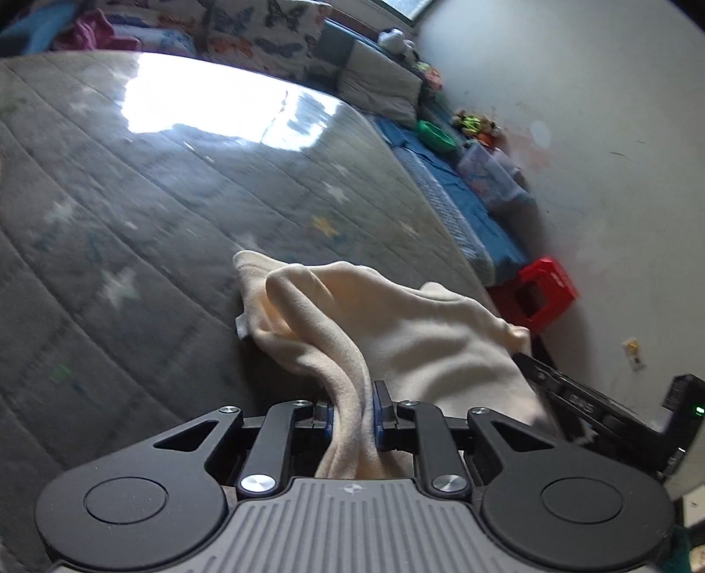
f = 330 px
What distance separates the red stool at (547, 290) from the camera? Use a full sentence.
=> The camera sees the red stool at (547, 290) at a depth of 56.5 in.
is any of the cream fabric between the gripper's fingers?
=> Yes, part of it is bunched up between them.
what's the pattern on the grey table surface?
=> It has a quilted diamond pattern with scattered stars.
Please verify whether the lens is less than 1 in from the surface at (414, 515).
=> No
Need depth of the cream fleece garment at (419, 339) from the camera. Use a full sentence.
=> Relative to the camera, the cream fleece garment at (419, 339) sits at a depth of 8.1 in.
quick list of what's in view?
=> A cream cloth, a grey table with a star pattern, a black gripper, another black device on the right, cushions, a red plastic stool, a green bowl-like item and a clear plastic bin.
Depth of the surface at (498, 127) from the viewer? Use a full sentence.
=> In camera coordinates, the surface at (498, 127) has a depth of 69.9 in.
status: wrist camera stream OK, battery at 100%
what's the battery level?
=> The battery is at 100%.
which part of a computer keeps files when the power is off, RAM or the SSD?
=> the SSD
